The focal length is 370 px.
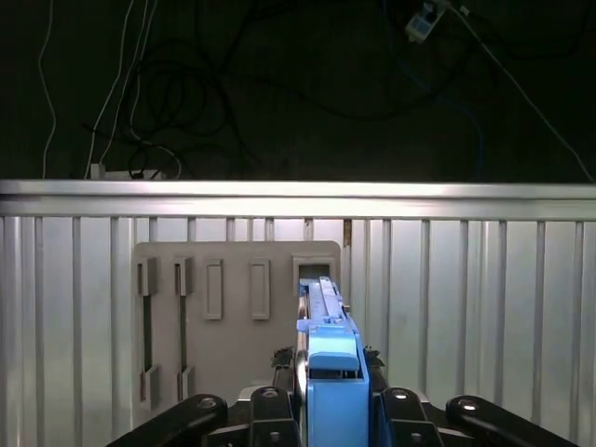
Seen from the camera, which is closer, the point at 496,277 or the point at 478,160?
the point at 496,277

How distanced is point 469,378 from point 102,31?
1.418m

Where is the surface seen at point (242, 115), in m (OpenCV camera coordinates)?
(-0.180, -0.366, 1.200)

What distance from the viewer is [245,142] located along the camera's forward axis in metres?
1.203

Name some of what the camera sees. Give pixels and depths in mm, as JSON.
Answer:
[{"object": "grey fixture plate", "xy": [234, 308], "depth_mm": 367}, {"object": "disk", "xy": [331, 368], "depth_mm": 128}]

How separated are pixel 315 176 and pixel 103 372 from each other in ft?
3.033

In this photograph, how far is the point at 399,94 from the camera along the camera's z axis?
3.923 feet

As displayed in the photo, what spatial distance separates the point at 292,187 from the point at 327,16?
103.8 centimetres

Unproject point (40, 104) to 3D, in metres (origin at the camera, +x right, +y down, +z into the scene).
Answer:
(-0.859, -0.412, 1.215)

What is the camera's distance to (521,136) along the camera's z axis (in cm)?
120.2

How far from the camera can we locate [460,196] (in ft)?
1.223

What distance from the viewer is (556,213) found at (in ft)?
1.227

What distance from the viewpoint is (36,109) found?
121.6cm

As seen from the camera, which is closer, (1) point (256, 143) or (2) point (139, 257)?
(2) point (139, 257)

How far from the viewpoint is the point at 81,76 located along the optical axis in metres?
1.210

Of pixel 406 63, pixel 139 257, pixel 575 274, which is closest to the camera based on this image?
pixel 139 257

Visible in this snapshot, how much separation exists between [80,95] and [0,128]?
0.960 ft

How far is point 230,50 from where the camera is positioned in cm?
119.1
